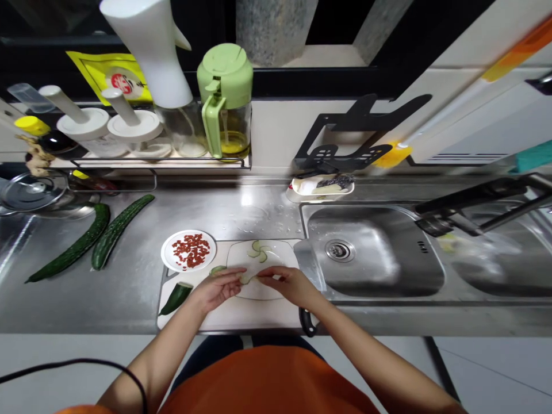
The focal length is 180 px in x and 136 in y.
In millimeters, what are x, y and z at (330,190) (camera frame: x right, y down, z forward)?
(152, -65, 579)

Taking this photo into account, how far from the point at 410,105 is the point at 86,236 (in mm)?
811

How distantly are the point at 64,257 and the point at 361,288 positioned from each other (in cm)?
91.5

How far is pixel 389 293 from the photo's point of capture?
0.684 meters

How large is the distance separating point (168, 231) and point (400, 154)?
65.3 centimetres

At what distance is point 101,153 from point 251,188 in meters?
0.420

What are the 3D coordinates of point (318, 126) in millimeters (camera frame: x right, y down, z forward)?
(84, -224, 405)

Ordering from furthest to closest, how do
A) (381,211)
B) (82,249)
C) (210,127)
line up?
(381,211) → (82,249) → (210,127)

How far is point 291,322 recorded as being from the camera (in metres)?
0.454

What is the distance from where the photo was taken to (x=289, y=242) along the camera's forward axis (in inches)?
21.45

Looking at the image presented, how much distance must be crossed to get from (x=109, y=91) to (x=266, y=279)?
1.503 ft

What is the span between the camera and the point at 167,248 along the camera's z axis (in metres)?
0.453

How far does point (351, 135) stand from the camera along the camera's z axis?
44.5 centimetres

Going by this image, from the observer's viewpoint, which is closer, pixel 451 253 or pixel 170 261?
pixel 170 261

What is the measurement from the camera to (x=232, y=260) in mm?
477

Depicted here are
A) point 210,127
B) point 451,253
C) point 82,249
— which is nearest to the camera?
point 210,127

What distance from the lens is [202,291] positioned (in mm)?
342

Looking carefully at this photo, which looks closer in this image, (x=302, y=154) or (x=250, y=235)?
(x=302, y=154)

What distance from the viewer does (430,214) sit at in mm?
666

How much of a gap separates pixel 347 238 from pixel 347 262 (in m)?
0.120

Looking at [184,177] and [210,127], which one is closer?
[210,127]

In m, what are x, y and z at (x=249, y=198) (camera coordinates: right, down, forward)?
(-0.089, -0.037, 0.592)

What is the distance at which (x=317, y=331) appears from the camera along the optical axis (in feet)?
1.460
